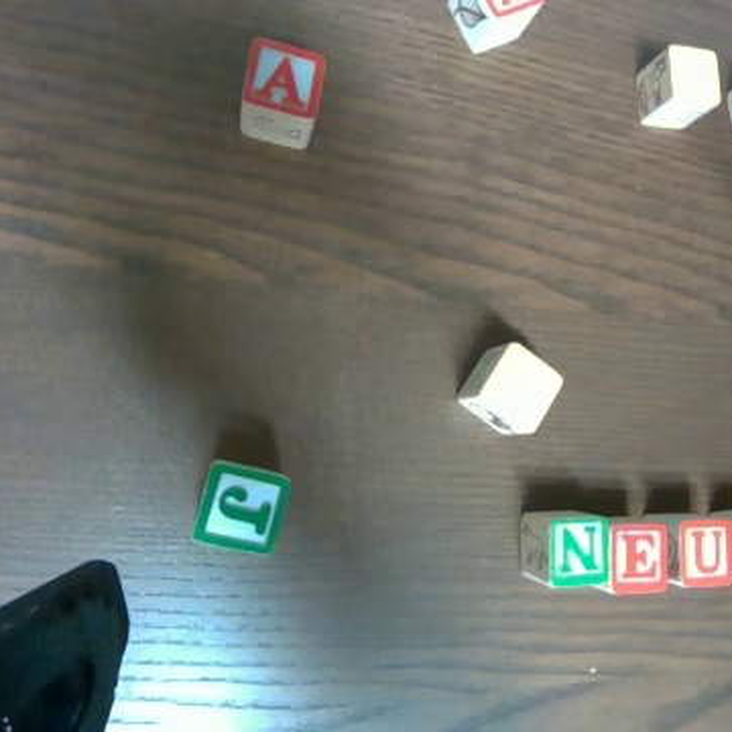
Query: In physical terms, which is narrower: the green cube at (x=245, y=497) or the pale-sided cube at (x=678, y=82)?
a: the pale-sided cube b: the green cube
Result: b
Query: If the robot picked up the pale-sided cube at (x=678, y=82), which horizontal direction would it need to carry it to reach the green cube at (x=245, y=497)?
a: left b: right
Result: a
Query: Considering only the vertical axis of the image, is the green cube at (x=245, y=497) down or up from the pale-sided cube at (x=678, y=82)?
a: up b: down
Result: b
